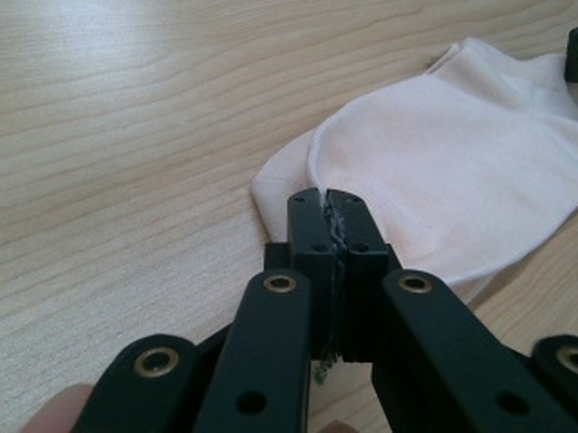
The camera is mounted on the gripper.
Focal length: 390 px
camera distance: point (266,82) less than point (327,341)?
No.
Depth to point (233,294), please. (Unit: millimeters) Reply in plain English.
112 millimeters from the camera.
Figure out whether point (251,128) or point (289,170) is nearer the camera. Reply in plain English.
Point (289,170) is closer to the camera.
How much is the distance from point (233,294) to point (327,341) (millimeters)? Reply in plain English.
Just about 39 millimeters.
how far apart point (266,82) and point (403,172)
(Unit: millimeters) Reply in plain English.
Estimated: 67 millimeters.
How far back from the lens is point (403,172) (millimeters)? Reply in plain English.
Roughly 146 millimeters from the viewpoint.
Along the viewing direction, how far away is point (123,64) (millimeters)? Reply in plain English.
It's 146 millimeters away.
